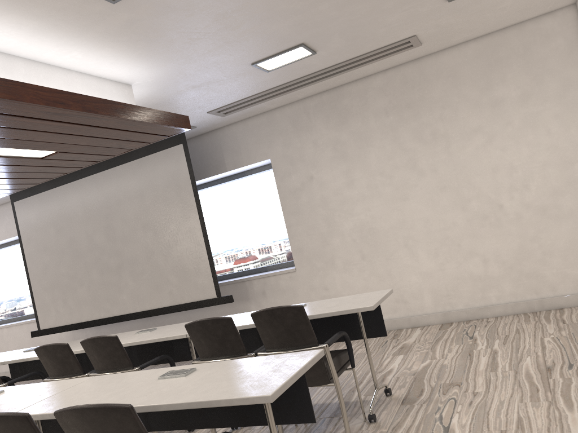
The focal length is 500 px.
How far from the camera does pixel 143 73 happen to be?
416 centimetres

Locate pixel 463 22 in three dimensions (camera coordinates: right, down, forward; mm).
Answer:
(1634, -1826, 4696)

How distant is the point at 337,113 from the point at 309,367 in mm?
4218

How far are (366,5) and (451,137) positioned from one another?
213 cm

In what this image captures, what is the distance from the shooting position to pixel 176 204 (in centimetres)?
621

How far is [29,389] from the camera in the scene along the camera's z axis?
10.1ft

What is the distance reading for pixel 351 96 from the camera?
231 inches

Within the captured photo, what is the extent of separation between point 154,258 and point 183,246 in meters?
0.48

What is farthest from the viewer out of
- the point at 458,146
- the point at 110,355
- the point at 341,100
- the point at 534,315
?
the point at 341,100

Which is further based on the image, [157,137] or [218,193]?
[218,193]

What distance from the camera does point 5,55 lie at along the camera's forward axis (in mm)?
3277

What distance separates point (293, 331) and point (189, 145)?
431 centimetres

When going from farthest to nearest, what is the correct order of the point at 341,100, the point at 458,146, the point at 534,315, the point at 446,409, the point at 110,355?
the point at 341,100 → the point at 458,146 → the point at 534,315 → the point at 110,355 → the point at 446,409

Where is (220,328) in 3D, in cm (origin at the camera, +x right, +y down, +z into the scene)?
(-45, 74, 328)

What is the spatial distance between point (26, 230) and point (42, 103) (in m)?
4.95

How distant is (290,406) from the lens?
2.47m

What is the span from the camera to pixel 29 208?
7279 millimetres

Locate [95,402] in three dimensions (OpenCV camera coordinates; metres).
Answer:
(-0.91, 0.88, 2.37)

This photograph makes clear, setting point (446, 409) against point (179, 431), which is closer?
point (446, 409)

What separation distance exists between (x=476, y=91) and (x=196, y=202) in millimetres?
3419

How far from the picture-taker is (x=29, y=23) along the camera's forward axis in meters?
2.99

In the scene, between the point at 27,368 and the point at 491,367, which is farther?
the point at 27,368

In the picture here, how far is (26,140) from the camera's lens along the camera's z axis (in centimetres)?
371
